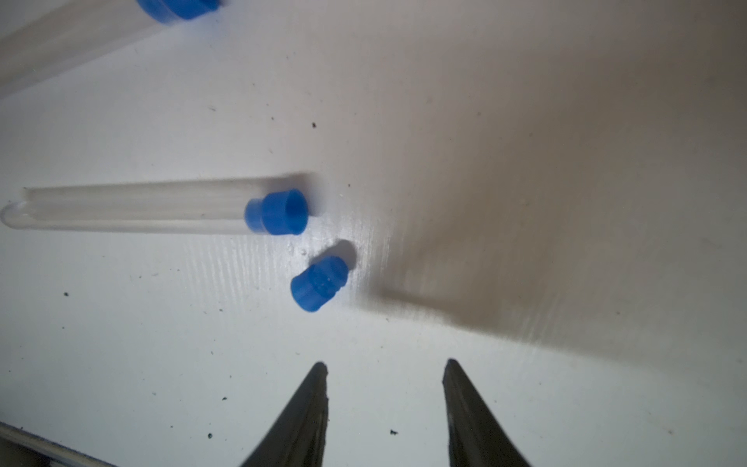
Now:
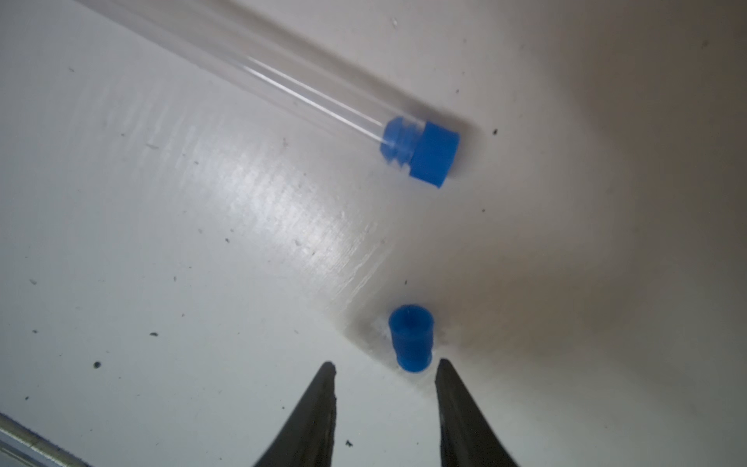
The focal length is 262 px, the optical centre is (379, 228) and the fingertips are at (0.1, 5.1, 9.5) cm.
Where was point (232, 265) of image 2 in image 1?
[234, 325]
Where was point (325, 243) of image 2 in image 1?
[271, 279]
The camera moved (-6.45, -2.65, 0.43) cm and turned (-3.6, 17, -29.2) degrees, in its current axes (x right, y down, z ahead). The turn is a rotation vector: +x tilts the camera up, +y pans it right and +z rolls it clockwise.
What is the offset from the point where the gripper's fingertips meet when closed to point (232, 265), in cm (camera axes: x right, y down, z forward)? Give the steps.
Same point in image 1: (234, 325)
Lens distortion: small
Without the rotation = (234, 325) rotated by (3.6, -17, 29.2) degrees = (78, 204)
Parallax in x = 78 - 232 = -154 px
Pixels from centre = 78 - 379 = -301 px
Depth = (focal length * move right - pixels from centre * move ahead) / parallax = (262 * (-6.45) - (-301) * 0.43) / (-154) = (-1689.9 - (-129.43)) / (-154) = -1560.47 / (-154) = 10.1 cm
Right of the camera = (x - centre x) * depth / focal length = (232 - 379) * 10.1 / 262 = -5.7 cm
Down from the camera = (y - centre y) * depth / focal length = (265 - 228) * 10.1 / 262 = 1.4 cm
From the fingertips = (right, down, depth) - fingertips = (-5.7, 1.4, 10.1) - (0.1, 5.1, 9.5) = (-5.8, -3.7, 0.6) cm
Between the fingers? no
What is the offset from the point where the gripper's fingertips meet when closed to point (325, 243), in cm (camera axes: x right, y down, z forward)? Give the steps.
Same point in image 1: (271, 279)
Lens distortion: small
Without the rotation = (271, 279) rotated by (3.6, -17, 29.2) degrees = (158, 178)
Parallax in x = 158 - 325 = -167 px
Pixels from centre = 158 - 379 = -221 px
Depth = (focal length * move right - pixels from centre * move ahead) / parallax = (262 * (-6.45) - (-221) * 0.43) / (-167) = (-1689.9 - (-95.03)) / (-167) = -1594.87 / (-167) = 9.6 cm
Right of the camera = (x - centre x) * depth / focal length = (325 - 379) * 9.6 / 262 = -2.0 cm
Down from the camera = (y - centre y) * depth / focal length = (243 - 228) * 9.6 / 262 = 0.5 cm
From the fingertips = (right, down, depth) - fingertips = (-2.0, 0.5, 9.6) - (0.1, 5.1, 9.5) = (-2.1, -4.6, 0.1) cm
Between the fingers? no
